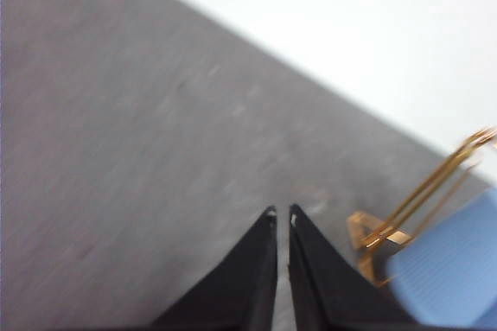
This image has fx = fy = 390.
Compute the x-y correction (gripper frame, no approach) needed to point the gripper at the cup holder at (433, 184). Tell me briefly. Go 139 millimeters right and 110 millimeters down.
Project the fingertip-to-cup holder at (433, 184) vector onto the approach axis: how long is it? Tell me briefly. The cup holder at (433, 184): 219 millimeters.
